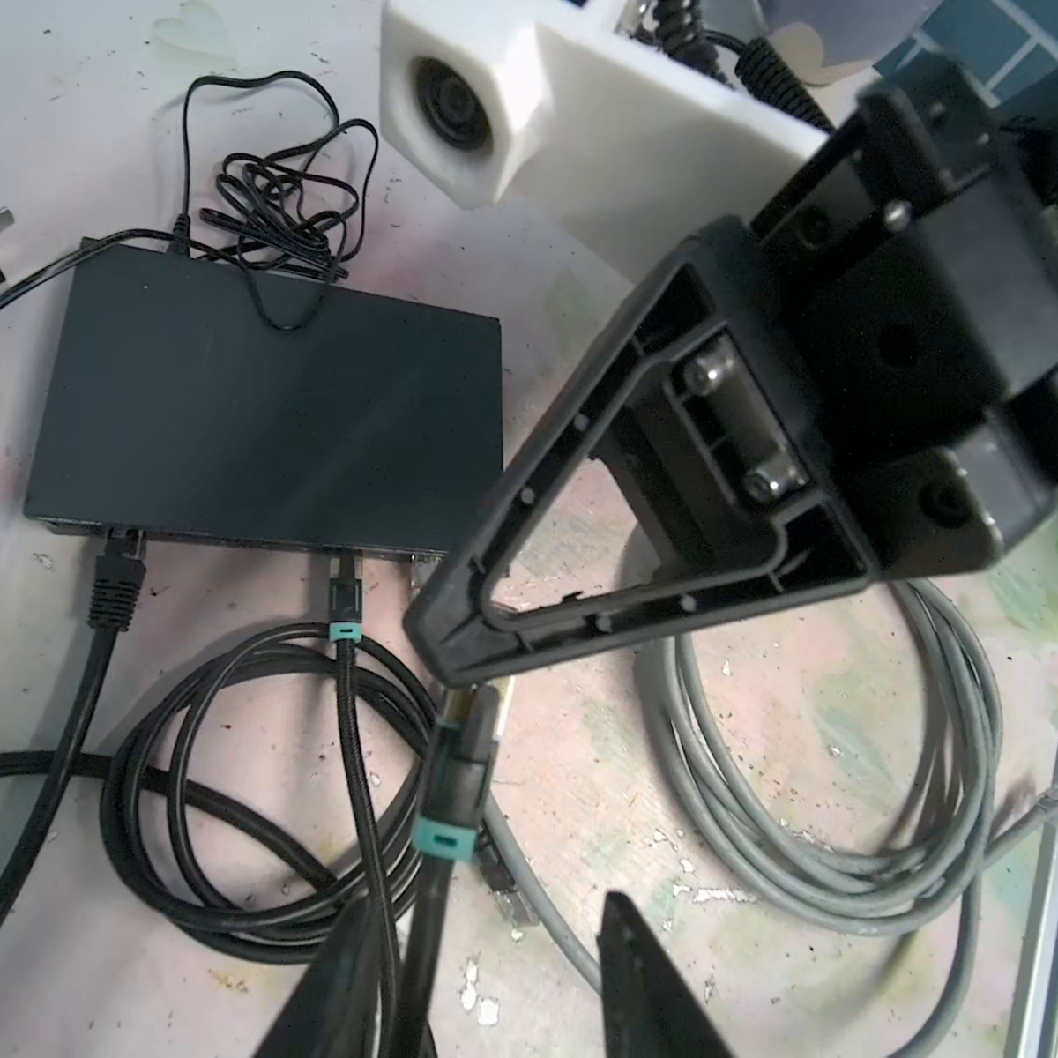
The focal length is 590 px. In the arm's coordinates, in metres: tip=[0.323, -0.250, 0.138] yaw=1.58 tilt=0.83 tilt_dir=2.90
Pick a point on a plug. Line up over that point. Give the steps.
Plug: pixel (465, 761)
Spot straight below the gripper: (383, 846)
Offset right in the image ≈ -0.002 m
Offset up in the image ≈ 0.022 m
Image right, in the arm's axes = (cos(yaw), sin(yaw)) = (cos(1.58), sin(1.58)) = (-0.009, 1.000)
Image up, in the arm's axes = (-sin(yaw), cos(yaw)) = (-1.000, -0.009)
Move = offset right · image right + offset up · image up = -0.002 · (-0.009, 1.000) + 0.022 · (-1.000, -0.009) = (-0.022, -0.002) m
Target = tip + move = (0.323, -0.250) + (-0.022, -0.002) = (0.301, -0.252) m
Length of the move = √((-0.022)² + (-0.002)²) = 0.022 m
Lined up before the move (within 0.02 m)? 0.022 ≥ 0.02, so no
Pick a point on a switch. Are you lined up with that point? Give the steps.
Switch: pixel (264, 413)
Spot straight below the gripper: (383, 846)
Offset right in the image ≈ -0.055 m
Offset up in the image ≈ 0.140 m
Image right, in the arm's axes = (cos(yaw), sin(yaw)) = (cos(1.58), sin(1.58)) = (-0.009, 1.000)
Image up, in the arm's axes = (-sin(yaw), cos(yaw)) = (-1.000, -0.009)
Move = offset right · image right + offset up · image up = -0.055 · (-0.009, 1.000) + 0.140 · (-1.000, -0.009) = (-0.140, -0.056) m
Target = tip + move = (0.323, -0.250) + (-0.140, -0.056) = (0.183, -0.306) m
Length of the move = √((-0.140)² + (-0.056)²) = 0.151 m
Lined up (within 0.02 m)? 0.151 ≥ 0.02, so no
